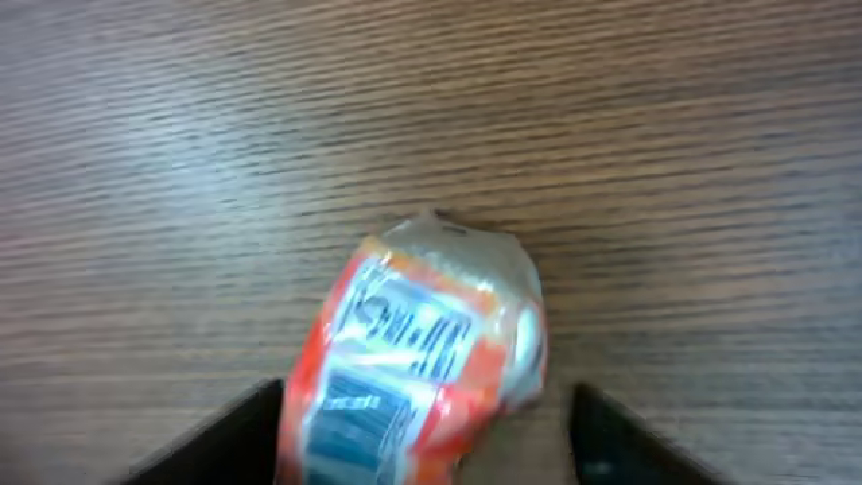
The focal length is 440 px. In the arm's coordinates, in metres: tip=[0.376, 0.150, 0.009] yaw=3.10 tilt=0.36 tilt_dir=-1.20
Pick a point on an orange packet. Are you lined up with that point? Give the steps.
Orange packet: pixel (423, 345)
Spot straight below the gripper: (437, 368)
Error right in the image ≈ 0.004 m
Error up in the image ≈ 0.024 m
Image right, in the arm's axes = (cos(yaw), sin(yaw)) = (cos(3.10), sin(3.10)) = (-0.999, 0.042)
Image up, in the arm's axes = (-sin(yaw), cos(yaw)) = (-0.042, -0.999)
Move = error right × image right + error up × image up = 0.004 × (-0.999, 0.042) + 0.024 × (-0.042, -0.999) = (-0.005, -0.024) m
Target = tip + move = (0.376, 0.150) + (-0.005, -0.024) = (0.371, 0.126) m
Length of the move = √((-0.005)² + (-0.024)²) = 0.025 m
Lined up (within 0.02 m)? 0.025 ≥ 0.02, so no
